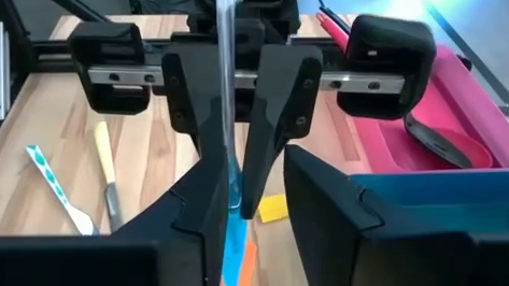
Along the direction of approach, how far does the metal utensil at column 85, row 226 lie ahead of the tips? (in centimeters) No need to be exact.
Still 25 centimeters.
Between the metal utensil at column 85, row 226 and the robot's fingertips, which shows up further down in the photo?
In the photo, the metal utensil at column 85, row 226 appears further down.
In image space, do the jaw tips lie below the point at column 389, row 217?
No.
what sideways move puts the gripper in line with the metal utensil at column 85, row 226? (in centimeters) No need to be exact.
It comes to 18 centimeters left.
